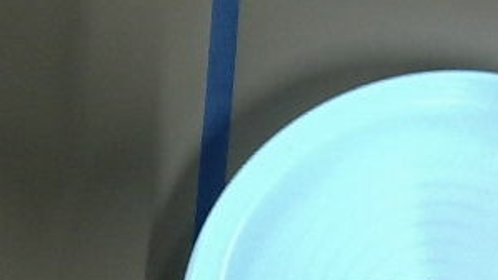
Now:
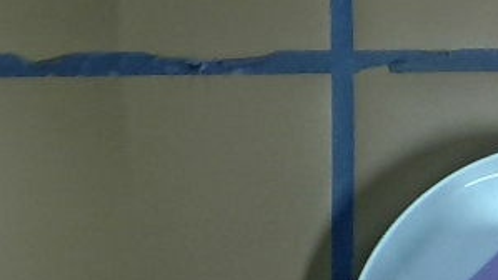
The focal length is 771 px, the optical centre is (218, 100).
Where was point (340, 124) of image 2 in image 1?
[221, 30]
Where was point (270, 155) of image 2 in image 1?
[135, 60]
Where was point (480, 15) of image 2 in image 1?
out of view
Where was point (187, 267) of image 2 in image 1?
[30, 181]
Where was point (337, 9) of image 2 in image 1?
out of view
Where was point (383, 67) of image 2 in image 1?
out of view
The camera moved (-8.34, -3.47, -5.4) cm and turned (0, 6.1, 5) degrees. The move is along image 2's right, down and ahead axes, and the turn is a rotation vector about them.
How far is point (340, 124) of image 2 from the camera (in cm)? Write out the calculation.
In image 1: (221, 30)
Lens distortion: small
With the camera's turn undone = (221, 30) rotated by (0, -6.1, -5) degrees = (133, 33)
Parallax in x = 133 - 340 = -207 px
Pixels from centre = 133 - 218 = -85 px
Depth = (focal length · move right - pixels from centre · move ahead) / parallax = (771 · (-8.34) - (-85) · (-5.4)) / (-207) = (-6430.14 - 459) / (-207) = -6889.14 / (-207) = 33.3 cm
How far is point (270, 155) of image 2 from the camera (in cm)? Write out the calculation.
In image 1: (135, 60)
Lens distortion: small
With the camera's turn undone = (135, 60) rotated by (0, -6.1, -5) degrees = (48, 70)
Parallax in x = 48 - 270 = -222 px
Pixels from centre = 48 - 218 = -170 px
Depth = (focal length · move right - pixels from centre · move ahead) / parallax = (771 · (-8.34) - (-170) · (-5.4)) / (-222) = (-6430.14 - 918) / (-222) = -7348.14 / (-222) = 33.1 cm
